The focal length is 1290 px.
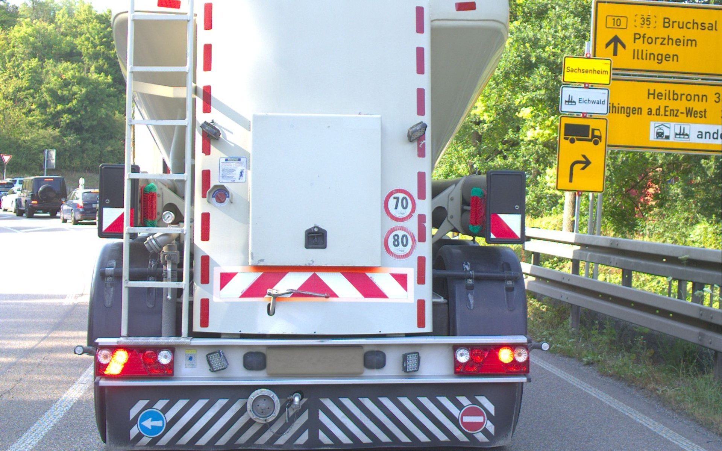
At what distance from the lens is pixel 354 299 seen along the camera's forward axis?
7106mm

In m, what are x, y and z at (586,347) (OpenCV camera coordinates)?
(2.23, 1.24, 12.63)

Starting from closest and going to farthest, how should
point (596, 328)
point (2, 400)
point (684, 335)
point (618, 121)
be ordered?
point (2, 400) → point (684, 335) → point (596, 328) → point (618, 121)

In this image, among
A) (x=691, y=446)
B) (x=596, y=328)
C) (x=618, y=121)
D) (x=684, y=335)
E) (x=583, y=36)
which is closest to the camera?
(x=691, y=446)

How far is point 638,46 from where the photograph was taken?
57.7 feet

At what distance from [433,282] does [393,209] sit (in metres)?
0.46

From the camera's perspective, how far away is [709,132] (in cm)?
1765

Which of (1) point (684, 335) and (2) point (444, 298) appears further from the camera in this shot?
(1) point (684, 335)

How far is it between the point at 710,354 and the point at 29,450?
5738 millimetres

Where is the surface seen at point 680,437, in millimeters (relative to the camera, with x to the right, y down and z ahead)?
(2114, 1415, 8463)

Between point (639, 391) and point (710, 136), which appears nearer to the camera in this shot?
point (639, 391)

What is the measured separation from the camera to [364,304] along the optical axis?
712cm

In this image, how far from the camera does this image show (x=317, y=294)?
7.11 m

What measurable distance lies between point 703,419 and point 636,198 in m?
23.3

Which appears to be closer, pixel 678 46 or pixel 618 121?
pixel 618 121

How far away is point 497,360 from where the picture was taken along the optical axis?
7.22 metres

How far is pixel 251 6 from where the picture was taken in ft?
24.1

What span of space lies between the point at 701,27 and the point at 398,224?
38.3 ft

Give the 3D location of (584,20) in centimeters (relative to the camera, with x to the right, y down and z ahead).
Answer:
(418, -370, 2391)

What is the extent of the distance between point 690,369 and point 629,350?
58.6 inches

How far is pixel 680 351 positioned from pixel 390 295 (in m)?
4.67

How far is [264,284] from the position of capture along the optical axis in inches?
280

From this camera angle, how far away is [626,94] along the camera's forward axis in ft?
57.5
